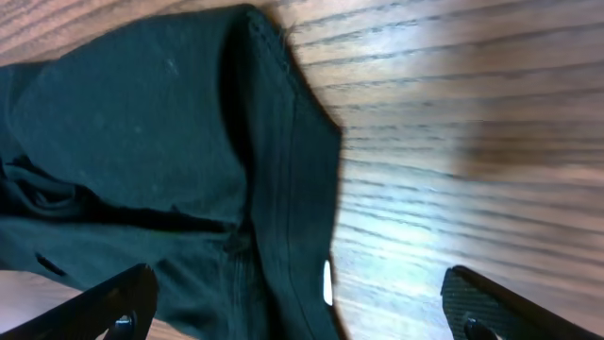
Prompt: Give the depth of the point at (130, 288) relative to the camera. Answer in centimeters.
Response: Roughly 8.1 cm.

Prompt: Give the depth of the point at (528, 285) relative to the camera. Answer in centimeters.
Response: Roughly 12.1 cm.

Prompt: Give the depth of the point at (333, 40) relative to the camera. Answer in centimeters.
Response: Roughly 10.9 cm.

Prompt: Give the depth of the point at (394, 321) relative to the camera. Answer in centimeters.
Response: Roughly 15.9 cm.

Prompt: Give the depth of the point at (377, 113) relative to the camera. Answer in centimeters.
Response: Roughly 11.5 cm.

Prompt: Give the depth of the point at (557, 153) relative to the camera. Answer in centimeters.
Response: Roughly 9.7 cm.

